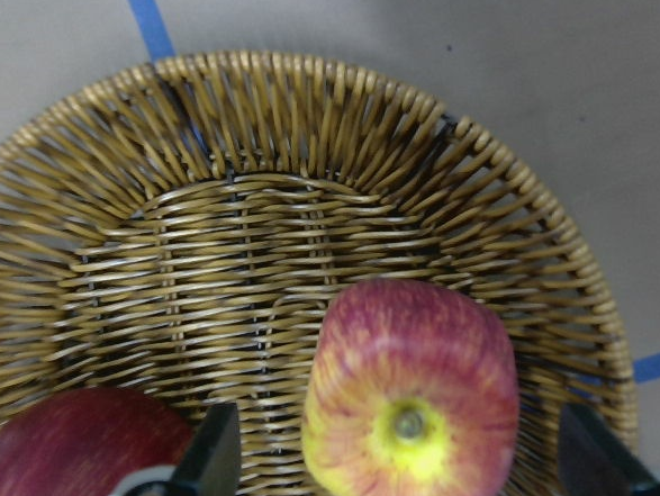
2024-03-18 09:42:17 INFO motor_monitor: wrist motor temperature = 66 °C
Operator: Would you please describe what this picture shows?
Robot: A woven basket on a pale surface with blue lines holds a red and yellow apple and part of a darker red fruit, with dark gripper fingers at the bottom of the view.
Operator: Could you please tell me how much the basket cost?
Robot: I'm sorry, but I can't tell the basket's price from a photo.
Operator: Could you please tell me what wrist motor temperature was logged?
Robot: The logged wrist motor temperature was 66 °C.
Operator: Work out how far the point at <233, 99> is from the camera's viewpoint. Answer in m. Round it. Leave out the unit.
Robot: 0.17
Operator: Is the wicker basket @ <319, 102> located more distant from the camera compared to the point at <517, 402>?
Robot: yes
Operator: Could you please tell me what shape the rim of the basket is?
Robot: The rim of the basket is rounded.
